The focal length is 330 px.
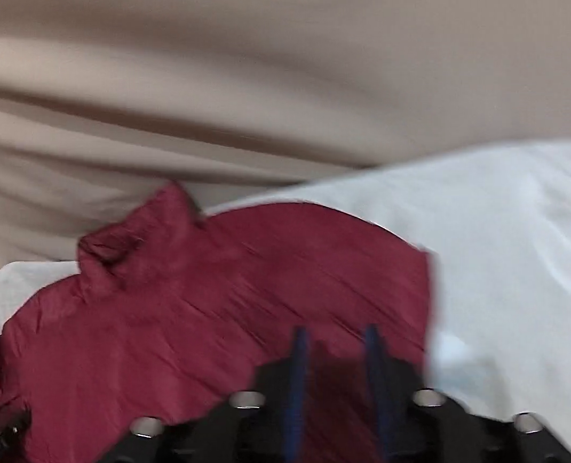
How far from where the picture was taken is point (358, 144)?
0.873ft

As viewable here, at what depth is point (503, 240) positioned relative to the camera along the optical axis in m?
0.212

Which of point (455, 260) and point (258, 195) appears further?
point (258, 195)

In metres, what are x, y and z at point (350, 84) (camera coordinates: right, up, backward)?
(0.045, 0.109, -0.225)

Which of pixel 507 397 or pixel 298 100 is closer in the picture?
pixel 507 397

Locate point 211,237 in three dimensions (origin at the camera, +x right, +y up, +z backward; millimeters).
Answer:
(-70, -5, -304)

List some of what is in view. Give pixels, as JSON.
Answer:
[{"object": "jacket", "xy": [225, 302]}]

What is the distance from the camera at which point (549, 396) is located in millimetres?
132

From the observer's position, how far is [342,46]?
0.201m

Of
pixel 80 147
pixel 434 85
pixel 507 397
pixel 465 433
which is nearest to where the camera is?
pixel 465 433

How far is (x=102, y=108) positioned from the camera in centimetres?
23.2

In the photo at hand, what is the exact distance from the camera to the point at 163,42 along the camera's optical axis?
7.68 inches

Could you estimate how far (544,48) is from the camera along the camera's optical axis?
174 mm

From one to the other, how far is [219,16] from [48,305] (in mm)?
439

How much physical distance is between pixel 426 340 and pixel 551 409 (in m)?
0.098

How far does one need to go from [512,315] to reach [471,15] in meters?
0.215

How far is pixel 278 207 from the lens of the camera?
0.295 metres
